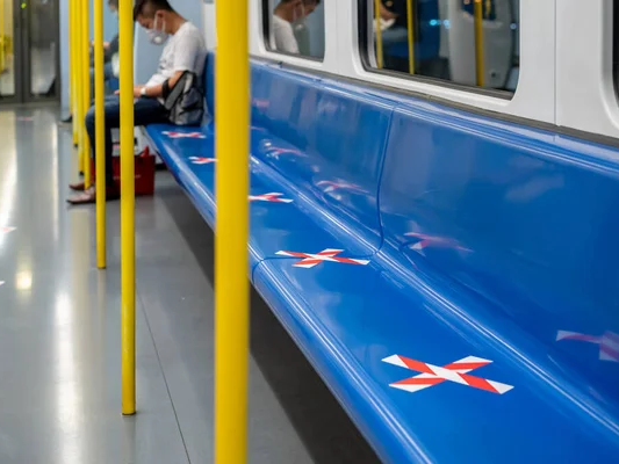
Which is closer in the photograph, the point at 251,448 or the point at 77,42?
the point at 251,448

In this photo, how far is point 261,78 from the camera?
532cm

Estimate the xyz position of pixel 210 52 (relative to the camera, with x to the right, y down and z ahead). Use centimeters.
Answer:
(-68, -123, 680)

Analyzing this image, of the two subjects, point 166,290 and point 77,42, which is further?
point 77,42

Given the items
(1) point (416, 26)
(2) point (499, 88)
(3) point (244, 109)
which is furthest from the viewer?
(1) point (416, 26)

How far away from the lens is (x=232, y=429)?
63.4 inches

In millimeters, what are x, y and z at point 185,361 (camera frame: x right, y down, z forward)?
(-438, 457, 3497)

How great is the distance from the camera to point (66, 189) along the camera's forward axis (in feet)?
22.1

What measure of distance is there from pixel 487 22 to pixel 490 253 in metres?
0.78

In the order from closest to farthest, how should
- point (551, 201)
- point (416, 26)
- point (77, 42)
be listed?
point (551, 201) → point (416, 26) → point (77, 42)

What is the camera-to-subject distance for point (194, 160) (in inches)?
201

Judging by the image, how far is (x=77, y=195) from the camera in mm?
6402

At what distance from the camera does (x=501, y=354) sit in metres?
2.17

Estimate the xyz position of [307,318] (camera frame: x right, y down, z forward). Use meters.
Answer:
(-0.01, 0.22, 2.46)

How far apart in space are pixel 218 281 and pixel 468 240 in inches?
42.9

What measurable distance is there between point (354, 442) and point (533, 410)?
3.36ft

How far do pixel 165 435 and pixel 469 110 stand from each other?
1263 millimetres

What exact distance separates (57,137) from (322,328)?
7.65m

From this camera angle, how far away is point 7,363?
345 cm

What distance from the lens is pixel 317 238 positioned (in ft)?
11.0

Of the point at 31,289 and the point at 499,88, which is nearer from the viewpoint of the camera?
the point at 499,88

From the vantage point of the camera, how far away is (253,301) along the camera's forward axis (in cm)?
427

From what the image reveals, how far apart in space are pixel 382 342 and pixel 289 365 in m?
1.25
